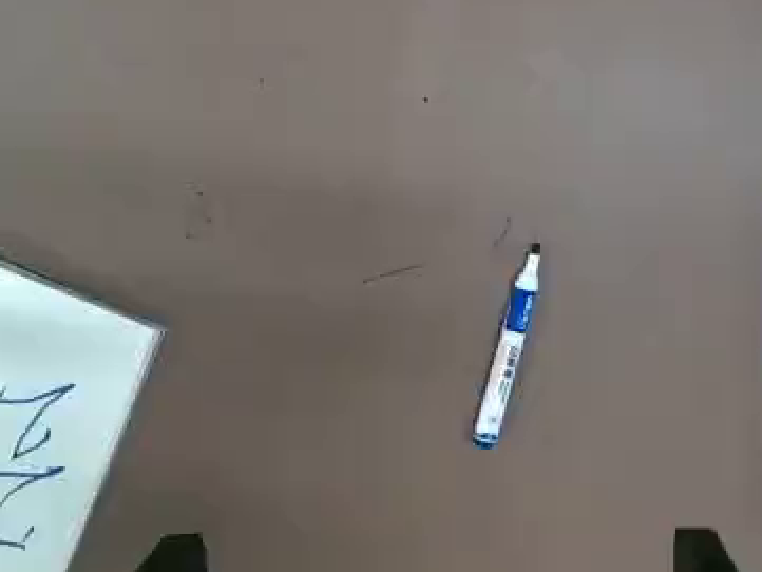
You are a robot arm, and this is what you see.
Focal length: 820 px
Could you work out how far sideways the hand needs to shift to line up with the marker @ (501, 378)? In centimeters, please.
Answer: 1.3 cm right
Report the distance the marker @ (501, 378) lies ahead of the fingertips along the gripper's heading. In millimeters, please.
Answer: approximately 362 mm
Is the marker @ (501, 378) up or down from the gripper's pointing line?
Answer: down
